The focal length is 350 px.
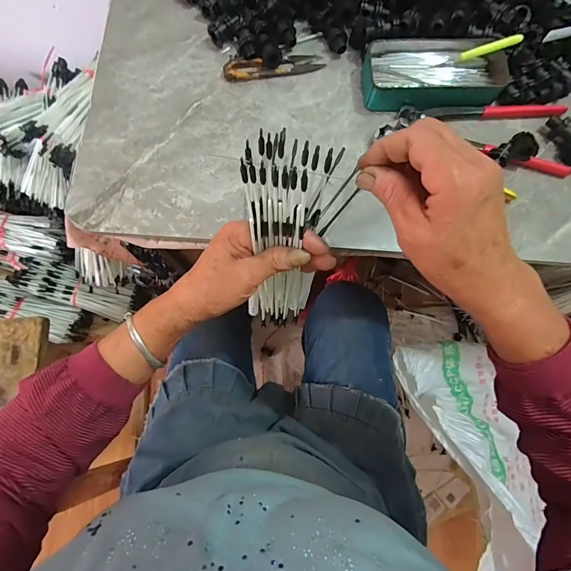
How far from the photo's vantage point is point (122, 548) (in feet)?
0.69

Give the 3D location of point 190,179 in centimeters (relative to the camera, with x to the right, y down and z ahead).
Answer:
(-10.5, -11.7, 38.7)

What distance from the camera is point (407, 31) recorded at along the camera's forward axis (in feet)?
1.30

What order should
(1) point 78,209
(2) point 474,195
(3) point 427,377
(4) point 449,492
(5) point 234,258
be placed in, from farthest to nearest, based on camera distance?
(4) point 449,492 → (3) point 427,377 → (1) point 78,209 → (5) point 234,258 → (2) point 474,195

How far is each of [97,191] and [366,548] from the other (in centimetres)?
40.3

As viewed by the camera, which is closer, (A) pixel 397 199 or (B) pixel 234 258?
(A) pixel 397 199

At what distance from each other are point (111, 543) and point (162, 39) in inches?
19.84

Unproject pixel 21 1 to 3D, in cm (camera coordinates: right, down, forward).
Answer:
(-99.1, -106.6, 131.5)

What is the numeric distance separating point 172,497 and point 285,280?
0.25 metres

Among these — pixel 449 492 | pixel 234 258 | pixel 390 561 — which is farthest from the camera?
pixel 449 492

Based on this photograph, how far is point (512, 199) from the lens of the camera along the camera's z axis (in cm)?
38.7

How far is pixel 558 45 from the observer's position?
0.41 m

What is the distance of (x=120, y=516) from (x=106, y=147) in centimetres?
35.6

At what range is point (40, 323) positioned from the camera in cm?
62.1

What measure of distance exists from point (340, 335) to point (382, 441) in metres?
0.16

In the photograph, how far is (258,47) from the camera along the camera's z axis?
406 mm

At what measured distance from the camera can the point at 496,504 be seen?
0.54 meters

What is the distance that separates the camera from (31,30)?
1395 millimetres

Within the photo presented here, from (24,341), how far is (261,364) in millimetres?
629

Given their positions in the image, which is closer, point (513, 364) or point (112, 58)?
point (513, 364)

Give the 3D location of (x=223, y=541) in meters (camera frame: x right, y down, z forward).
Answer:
(-0.041, 0.171, 0.234)

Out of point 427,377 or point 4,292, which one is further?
point 4,292

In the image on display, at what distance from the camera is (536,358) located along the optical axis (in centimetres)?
22.1
